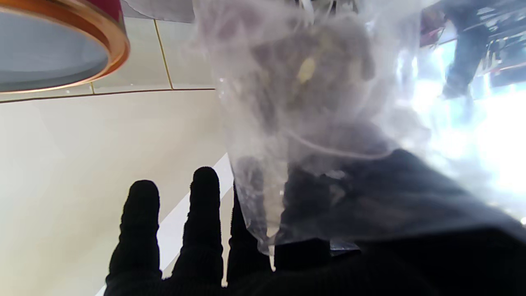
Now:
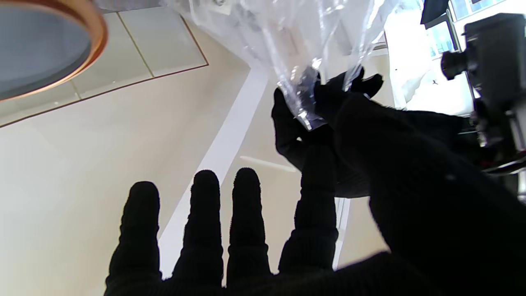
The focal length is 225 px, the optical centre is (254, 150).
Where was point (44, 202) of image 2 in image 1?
[25, 189]
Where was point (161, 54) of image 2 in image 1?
[185, 68]
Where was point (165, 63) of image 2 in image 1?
[187, 77]
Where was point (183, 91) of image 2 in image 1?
[197, 108]
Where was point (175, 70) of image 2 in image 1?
[195, 85]
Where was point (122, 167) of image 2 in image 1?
[115, 170]
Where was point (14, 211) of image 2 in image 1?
out of view
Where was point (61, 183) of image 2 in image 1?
[48, 173]
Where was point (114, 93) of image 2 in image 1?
[129, 95]
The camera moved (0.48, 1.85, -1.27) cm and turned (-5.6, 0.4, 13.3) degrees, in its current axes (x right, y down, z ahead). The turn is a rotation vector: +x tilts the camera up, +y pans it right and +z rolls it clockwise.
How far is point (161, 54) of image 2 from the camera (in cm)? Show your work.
In image 1: (185, 68)
Lens distortion: small
With the camera's turn undone = (185, 68) rotated by (5.6, -0.4, -13.3) degrees = (160, 61)
Parallax in y = 61 - 54 = 7 px, too small to triangulate
Depth by eye ≈ 40.1 cm
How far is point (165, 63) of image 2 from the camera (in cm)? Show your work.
In image 1: (187, 77)
Lens distortion: small
With the camera's turn undone = (187, 77) rotated by (5.6, -0.4, -13.3) degrees = (165, 70)
Parallax in y = 70 - 63 = 7 px, too small to triangulate
Depth by eye ≈ 40.4 cm
